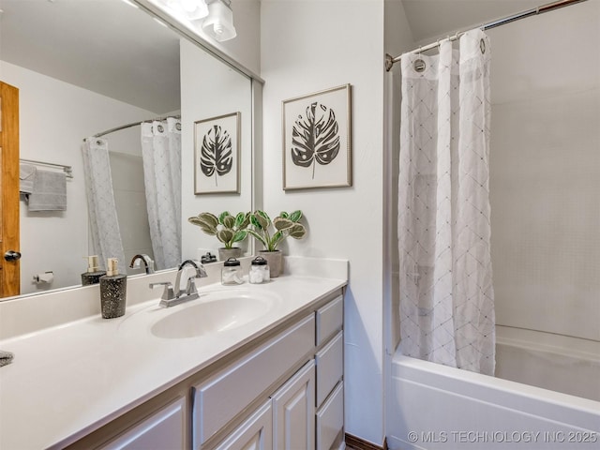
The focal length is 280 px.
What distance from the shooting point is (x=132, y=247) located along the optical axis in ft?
3.43

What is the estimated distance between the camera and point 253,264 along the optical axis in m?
1.34

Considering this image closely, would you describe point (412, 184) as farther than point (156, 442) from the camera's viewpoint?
Yes

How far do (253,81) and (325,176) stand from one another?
72 centimetres

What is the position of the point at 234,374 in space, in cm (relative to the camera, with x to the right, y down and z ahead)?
(-16, 37, 69)

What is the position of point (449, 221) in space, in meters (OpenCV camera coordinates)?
(0.66, -0.01, 1.23)

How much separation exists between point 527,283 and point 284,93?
6.32 ft

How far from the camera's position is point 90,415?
428 millimetres

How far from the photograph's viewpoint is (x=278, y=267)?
1.49m

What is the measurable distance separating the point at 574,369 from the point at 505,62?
192cm

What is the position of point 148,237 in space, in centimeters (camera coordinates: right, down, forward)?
(-61, 5, 111)

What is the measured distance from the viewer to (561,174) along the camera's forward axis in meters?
1.69

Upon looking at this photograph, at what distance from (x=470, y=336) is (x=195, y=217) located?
1.35m

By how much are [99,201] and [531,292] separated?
2374 mm

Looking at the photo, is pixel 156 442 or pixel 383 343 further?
pixel 383 343

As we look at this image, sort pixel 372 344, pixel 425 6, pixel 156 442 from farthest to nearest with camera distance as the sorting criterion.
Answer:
pixel 425 6 > pixel 372 344 > pixel 156 442

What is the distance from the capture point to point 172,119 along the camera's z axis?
3.92 ft

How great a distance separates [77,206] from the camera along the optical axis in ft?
2.90

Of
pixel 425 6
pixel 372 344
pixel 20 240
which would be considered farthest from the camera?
pixel 425 6

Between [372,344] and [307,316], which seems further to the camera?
[372,344]

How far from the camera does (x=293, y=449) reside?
3.08ft

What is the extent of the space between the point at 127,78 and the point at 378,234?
1.20 meters

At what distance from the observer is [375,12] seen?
4.24 feet
